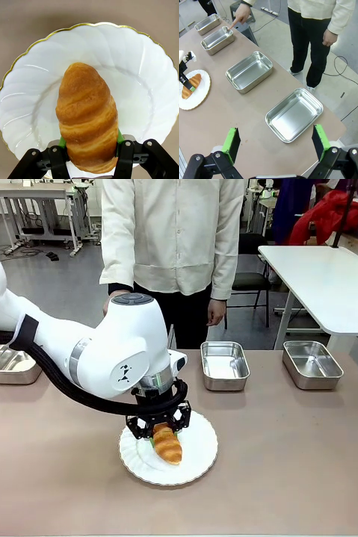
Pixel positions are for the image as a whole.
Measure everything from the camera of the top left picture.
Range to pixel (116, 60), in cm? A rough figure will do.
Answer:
Close to 12 cm.
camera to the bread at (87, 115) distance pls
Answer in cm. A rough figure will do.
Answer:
10 cm from the camera.
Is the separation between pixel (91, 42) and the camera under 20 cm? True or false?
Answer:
True
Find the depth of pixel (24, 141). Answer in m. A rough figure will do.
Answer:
I'd say 0.14 m.
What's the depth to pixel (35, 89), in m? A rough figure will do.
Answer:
Somewhere near 0.11 m.
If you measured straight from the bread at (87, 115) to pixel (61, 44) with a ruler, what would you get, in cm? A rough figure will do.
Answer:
They're about 6 cm apart.
